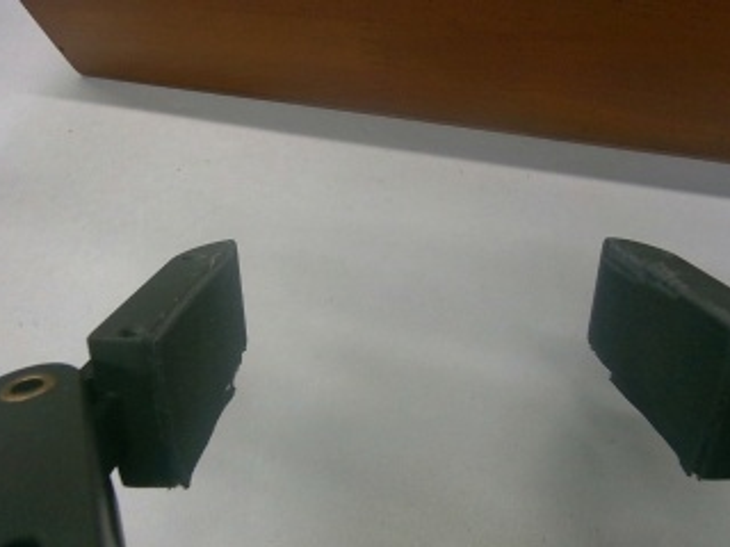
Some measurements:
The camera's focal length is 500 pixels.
The surface at <701, 208> farther than the surface at <39, 395> by? Tell me briefly.

Approximately 6.3 centimeters.

Report the depth value at the surface at <591, 108>. Tell me briefly.

Maybe 13.3 centimeters.

Estimate the distance between the camera and the surface at <140, 213>. Tell me briefly.

15.8 centimeters.

I want the one farther from the camera, the surface at <94, 249> or the surface at <199, 452>. Tell me briefly.

The surface at <94, 249>, I'd say.

Estimate the distance that separates the surface at <140, 213> and the surface at <591, 108>. Tell me briefly.

Just about 13.8 centimeters.

What's the camera's distance to the surface at <352, 256>? Tell me briefly.

13.6 centimeters from the camera.

